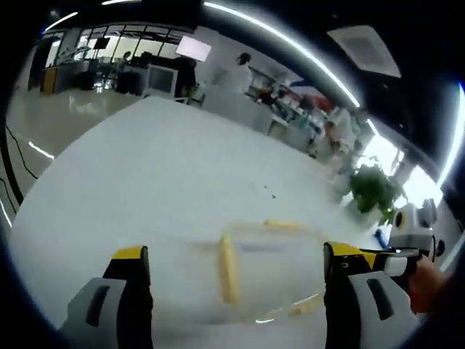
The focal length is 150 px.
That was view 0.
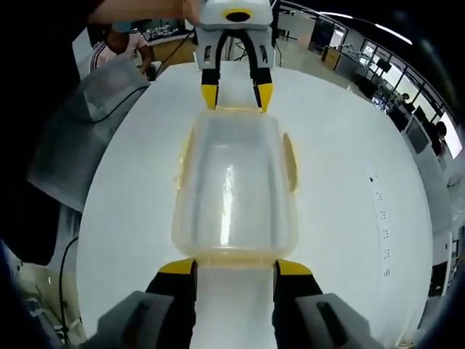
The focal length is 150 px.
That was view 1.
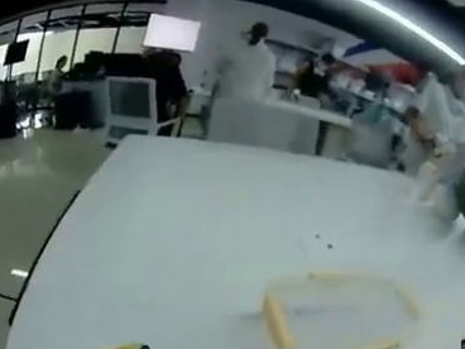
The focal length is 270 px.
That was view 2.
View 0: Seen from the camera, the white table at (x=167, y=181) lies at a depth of 10.0 inches.
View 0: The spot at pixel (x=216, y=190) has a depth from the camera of 11.7 inches.
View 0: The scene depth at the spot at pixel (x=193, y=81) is 68.4 inches.
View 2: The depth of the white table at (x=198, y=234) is 17.4 inches.
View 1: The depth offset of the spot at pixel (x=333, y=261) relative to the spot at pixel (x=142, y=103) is -5.3 inches.
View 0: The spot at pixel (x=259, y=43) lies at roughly 138.8 inches from the camera.
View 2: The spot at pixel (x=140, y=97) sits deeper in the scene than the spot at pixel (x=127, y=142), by 35.8 inches.
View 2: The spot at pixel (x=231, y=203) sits 22.1 inches from the camera.
